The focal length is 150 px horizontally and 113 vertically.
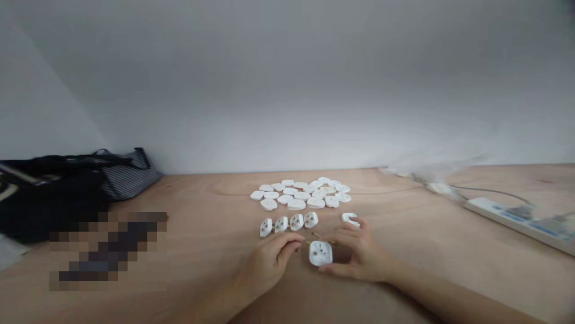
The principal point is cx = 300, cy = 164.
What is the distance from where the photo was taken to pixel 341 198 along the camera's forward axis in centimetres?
44.4

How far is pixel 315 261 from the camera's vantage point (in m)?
0.242

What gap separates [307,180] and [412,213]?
330 mm

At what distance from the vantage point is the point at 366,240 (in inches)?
9.17

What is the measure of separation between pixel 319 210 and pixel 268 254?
20.8 centimetres

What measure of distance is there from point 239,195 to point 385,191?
0.480m

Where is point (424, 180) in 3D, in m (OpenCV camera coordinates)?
(0.478, 0.083, 0.562)

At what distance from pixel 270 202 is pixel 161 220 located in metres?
0.288

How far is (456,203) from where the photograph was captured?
0.426m

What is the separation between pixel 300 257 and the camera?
0.888ft

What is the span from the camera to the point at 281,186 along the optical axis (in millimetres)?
519

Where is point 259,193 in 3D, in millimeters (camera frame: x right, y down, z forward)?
(-134, 128, 481)

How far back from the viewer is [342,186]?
516 millimetres

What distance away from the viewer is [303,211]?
0.395m

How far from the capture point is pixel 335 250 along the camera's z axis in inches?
11.15

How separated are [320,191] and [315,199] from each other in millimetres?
57

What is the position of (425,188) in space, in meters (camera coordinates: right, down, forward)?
(0.428, 0.112, 0.499)
